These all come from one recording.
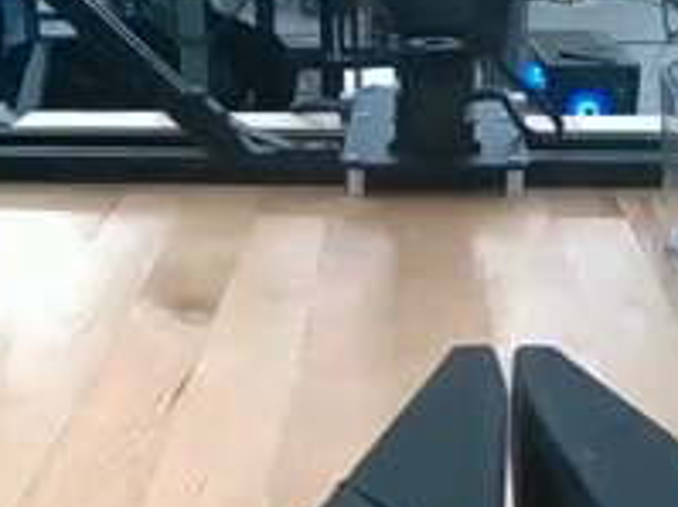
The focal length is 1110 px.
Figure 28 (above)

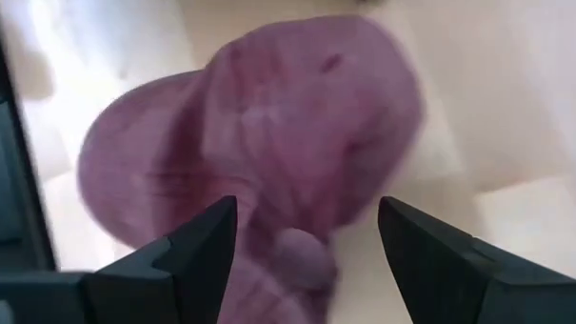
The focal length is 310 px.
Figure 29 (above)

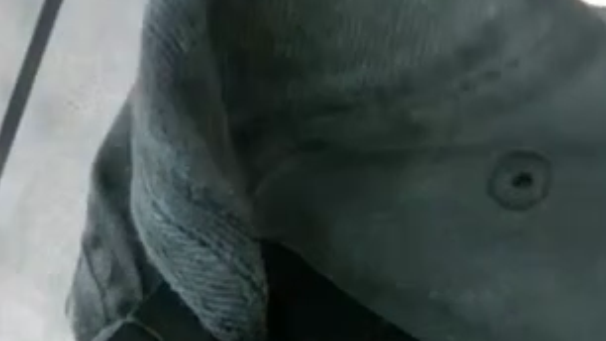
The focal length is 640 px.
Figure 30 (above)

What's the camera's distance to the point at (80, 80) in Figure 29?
~25.7 centimeters.
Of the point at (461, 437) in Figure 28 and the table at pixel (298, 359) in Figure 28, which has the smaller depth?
The point at (461, 437) in Figure 28.
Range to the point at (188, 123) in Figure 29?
~16.7 centimeters.
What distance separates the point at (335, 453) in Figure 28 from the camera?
~46.9 centimeters.
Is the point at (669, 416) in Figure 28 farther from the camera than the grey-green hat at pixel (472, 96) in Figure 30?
Yes.
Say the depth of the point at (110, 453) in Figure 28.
~47.5 centimeters.
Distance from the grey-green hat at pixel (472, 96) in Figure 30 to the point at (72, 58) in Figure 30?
~162.3 centimeters.
